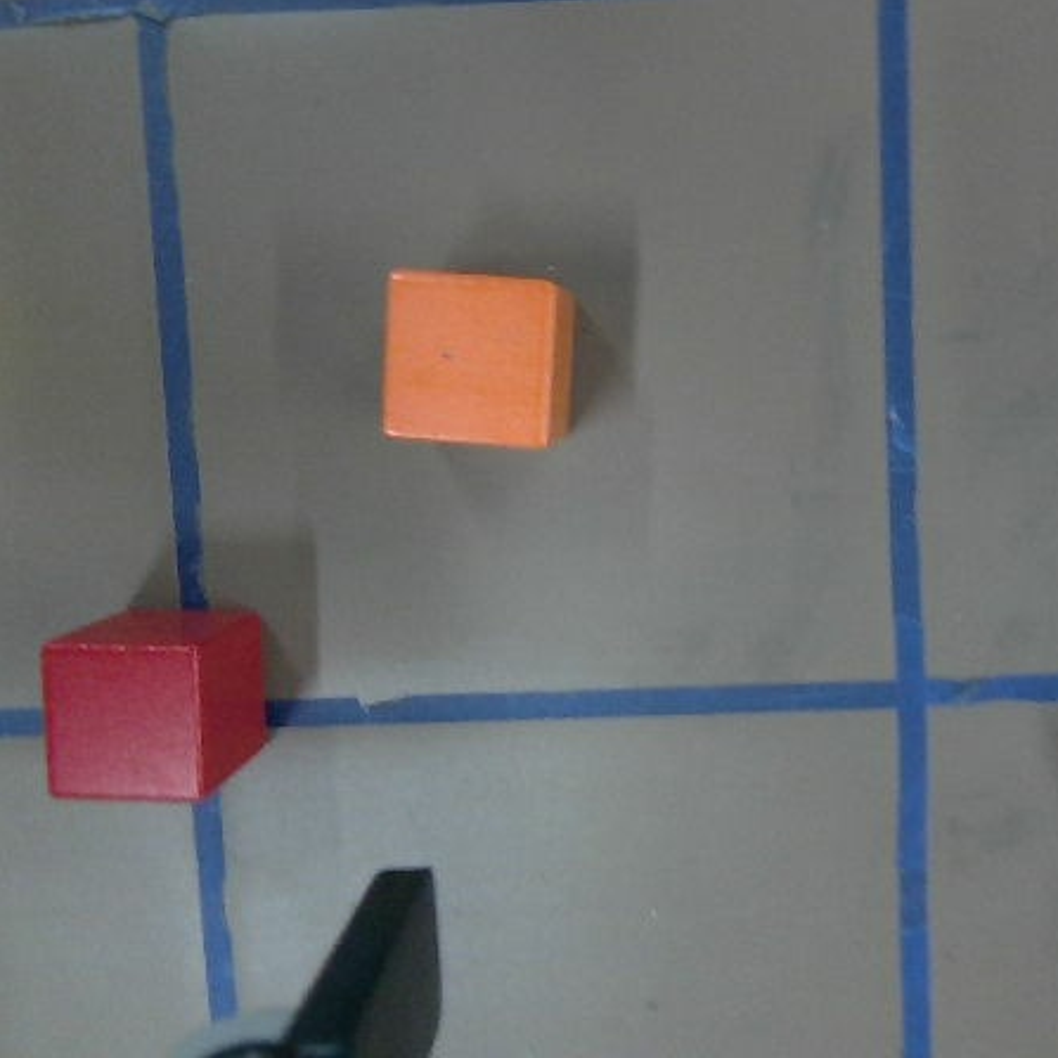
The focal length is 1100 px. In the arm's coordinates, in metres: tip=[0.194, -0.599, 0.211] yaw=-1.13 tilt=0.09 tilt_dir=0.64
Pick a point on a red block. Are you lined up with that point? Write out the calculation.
Red block: at (152, 692)
Going straight down, the gripper lands at: (730, 642)
Error right in the picture ≈ -0.175 m
Error up in the picture ≈ -0.004 m
Picture right, in the arm's axes = (cos(yaw), sin(yaw)) = (cos(-1.13), sin(-1.13)) = (0.427, -0.904)
Picture up, in the arm's axes = (-sin(yaw), cos(yaw)) = (0.904, 0.427)
Move = error right × picture right + error up × picture up = -0.175 × (0.427, -0.904) + (-0.004) × (0.904, 0.427) = (-0.078, 0.156) m
Target = tip + move = (0.194, -0.599) + (-0.078, 0.156) = (0.116, -0.443) m
Length of the move = √((-0.078)² + 0.156²) = 0.174 m
Lined up (within 0.02 m)? 0.174 ≥ 0.02, so no
